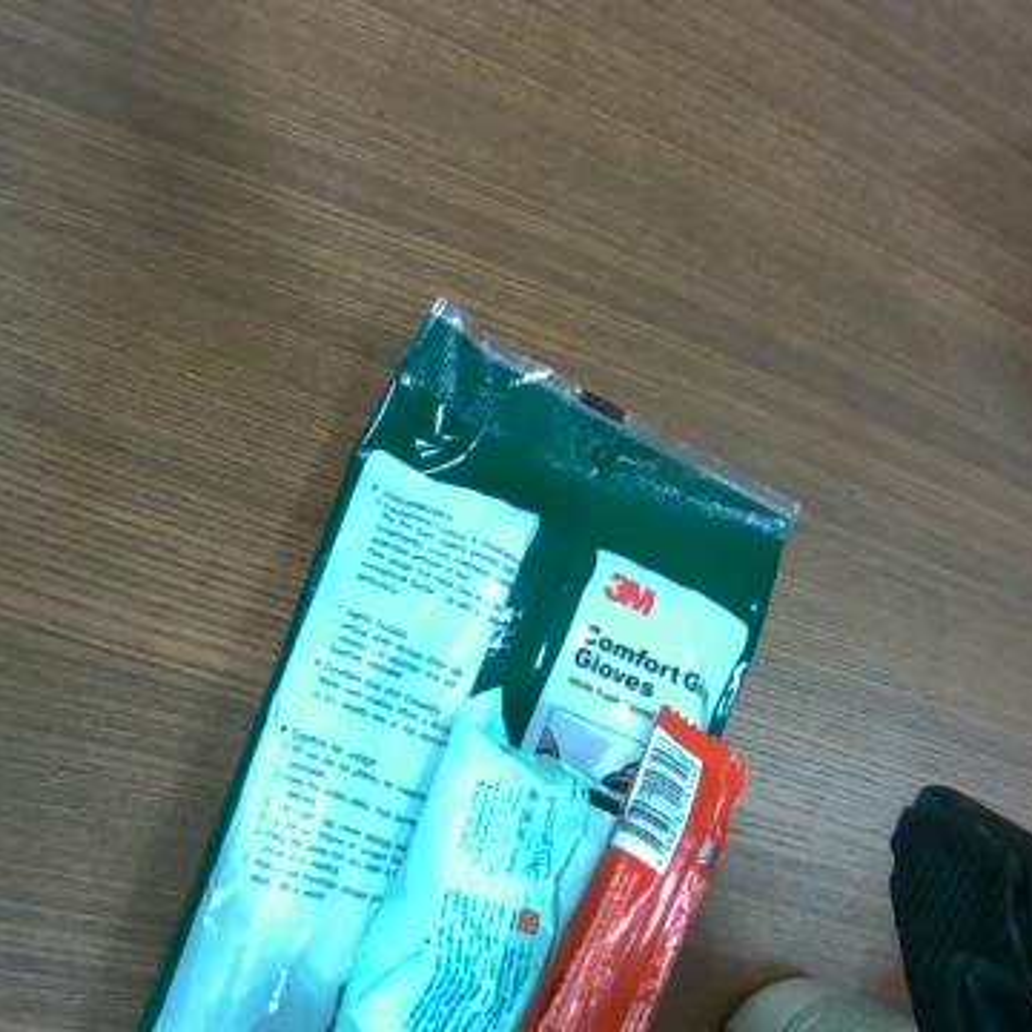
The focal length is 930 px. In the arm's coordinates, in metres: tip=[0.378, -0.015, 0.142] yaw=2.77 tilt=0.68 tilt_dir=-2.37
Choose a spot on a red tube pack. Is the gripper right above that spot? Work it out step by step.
Red tube pack: pixel (626, 933)
Spot straight below the gripper: (215, 735)
Offset right in the picture ≈ 0.090 m
Offset up in the picture ≈ -0.043 m
Picture right, in the arm's axes = (cos(yaw), sin(yaw)) = (cos(2.77), sin(2.77)) = (-0.932, 0.363)
Picture up, in the arm's axes = (-sin(yaw), cos(yaw)) = (-0.363, -0.932)
Move = offset right × picture right + offset up × picture up = 0.090 × (-0.932, 0.363) + (-0.043) × (-0.363, -0.932) = (-0.068, 0.073) m
New position = tip + move = (0.378, -0.015) + (-0.068, 0.073) = (0.310, 0.058) m
Distance to move = √((-0.068)² + 0.073²) = 0.100 m
Lined up (within 0.02 m)? 0.100 ≥ 0.02, so no
